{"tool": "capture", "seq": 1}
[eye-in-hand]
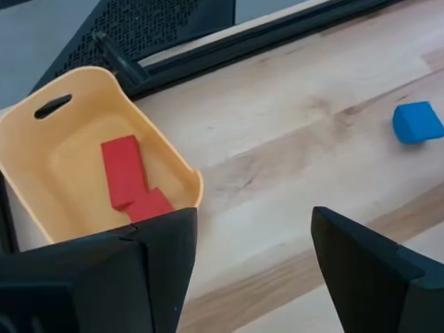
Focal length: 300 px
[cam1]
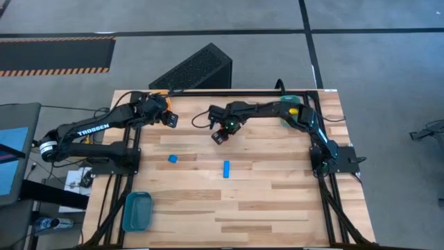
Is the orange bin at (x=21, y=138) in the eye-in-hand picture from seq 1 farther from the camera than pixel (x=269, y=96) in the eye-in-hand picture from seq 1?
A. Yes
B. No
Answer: B
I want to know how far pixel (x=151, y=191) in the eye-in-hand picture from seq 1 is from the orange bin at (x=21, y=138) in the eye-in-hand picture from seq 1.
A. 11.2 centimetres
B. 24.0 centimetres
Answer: A
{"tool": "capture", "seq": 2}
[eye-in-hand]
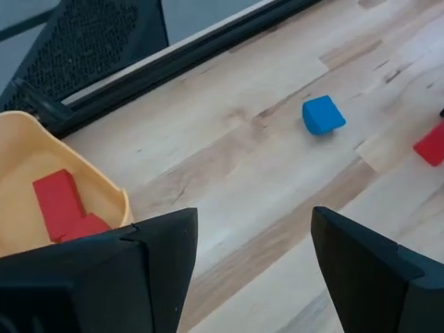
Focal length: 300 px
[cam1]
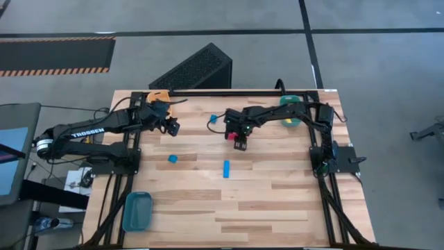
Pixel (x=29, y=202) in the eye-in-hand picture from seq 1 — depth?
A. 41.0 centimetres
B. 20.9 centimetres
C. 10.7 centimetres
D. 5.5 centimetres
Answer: B
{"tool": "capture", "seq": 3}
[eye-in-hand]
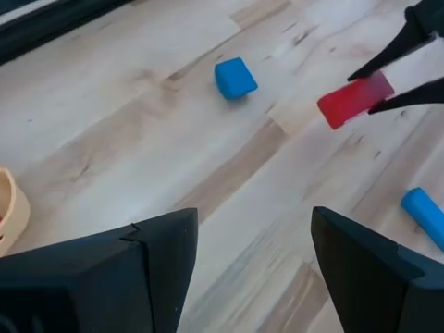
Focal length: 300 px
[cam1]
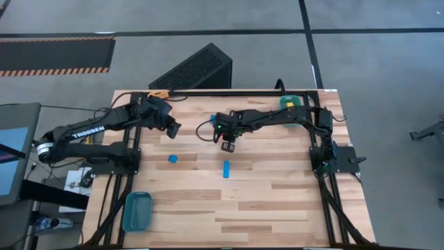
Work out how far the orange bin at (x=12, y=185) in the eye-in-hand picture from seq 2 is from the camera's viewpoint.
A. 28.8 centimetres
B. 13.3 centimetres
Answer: A
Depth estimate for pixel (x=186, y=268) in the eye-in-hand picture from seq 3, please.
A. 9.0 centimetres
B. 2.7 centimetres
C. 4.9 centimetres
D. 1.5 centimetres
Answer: A
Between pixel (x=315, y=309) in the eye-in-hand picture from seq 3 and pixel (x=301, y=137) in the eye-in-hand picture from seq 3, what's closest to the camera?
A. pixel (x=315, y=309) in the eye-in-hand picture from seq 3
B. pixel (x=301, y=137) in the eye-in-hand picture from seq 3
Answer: A
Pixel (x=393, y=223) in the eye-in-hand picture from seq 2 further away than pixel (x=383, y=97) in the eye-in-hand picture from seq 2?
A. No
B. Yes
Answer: A
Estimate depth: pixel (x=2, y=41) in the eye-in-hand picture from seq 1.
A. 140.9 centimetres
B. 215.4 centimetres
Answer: A
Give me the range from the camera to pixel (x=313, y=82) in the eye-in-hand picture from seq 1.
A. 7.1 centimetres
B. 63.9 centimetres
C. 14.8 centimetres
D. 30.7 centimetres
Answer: D
